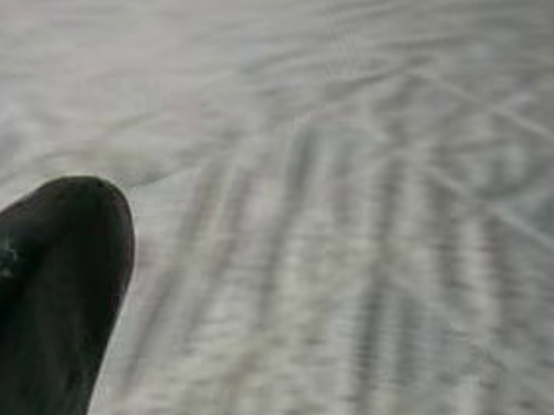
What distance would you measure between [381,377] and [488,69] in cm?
34.4

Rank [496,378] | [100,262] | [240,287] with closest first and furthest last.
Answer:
[100,262] → [496,378] → [240,287]

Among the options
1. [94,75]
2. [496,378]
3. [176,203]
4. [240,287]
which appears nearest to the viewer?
[496,378]

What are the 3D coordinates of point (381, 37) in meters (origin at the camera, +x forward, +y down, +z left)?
(0.762, -0.166, -0.102)

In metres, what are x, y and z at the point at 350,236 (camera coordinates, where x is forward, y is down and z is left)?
(0.551, 0.020, -0.051)

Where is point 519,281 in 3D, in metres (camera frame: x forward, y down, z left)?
(0.494, 0.047, -0.153)

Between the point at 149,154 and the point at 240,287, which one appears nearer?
the point at 240,287

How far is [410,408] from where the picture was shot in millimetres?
437

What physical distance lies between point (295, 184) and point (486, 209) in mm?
145

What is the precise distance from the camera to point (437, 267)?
0.514 metres

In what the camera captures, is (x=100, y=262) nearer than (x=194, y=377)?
Yes

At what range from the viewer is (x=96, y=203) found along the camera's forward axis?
0.094 m

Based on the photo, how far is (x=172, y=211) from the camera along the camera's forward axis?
60.5 cm

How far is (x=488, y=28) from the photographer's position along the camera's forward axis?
2.443 feet

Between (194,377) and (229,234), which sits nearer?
(194,377)

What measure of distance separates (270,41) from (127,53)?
0.149 meters

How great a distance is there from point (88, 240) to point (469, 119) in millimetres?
578

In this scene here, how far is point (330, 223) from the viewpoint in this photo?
0.565 metres

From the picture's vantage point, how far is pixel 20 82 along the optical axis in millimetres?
807

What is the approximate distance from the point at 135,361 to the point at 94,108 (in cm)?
32.0

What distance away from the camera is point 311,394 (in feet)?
1.492

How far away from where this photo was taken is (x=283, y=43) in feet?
2.565

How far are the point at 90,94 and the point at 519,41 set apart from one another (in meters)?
0.407
